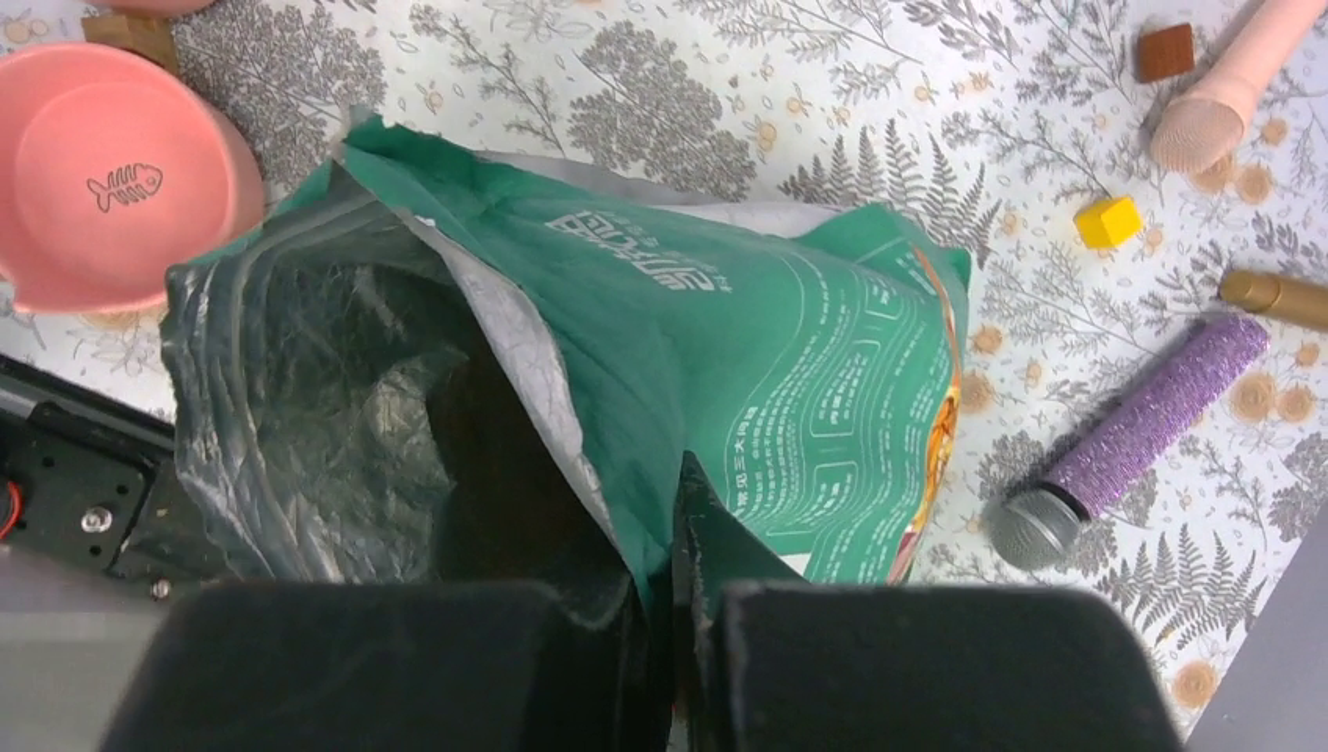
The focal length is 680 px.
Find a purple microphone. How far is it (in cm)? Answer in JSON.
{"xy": [1128, 441], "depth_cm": 47.0}
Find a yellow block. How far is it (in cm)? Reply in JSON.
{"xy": [1106, 224], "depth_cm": 45.2}
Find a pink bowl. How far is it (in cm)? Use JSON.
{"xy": [118, 179], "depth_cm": 35.4}
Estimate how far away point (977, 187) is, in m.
0.459
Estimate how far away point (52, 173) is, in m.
0.348
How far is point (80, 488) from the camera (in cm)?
38.8
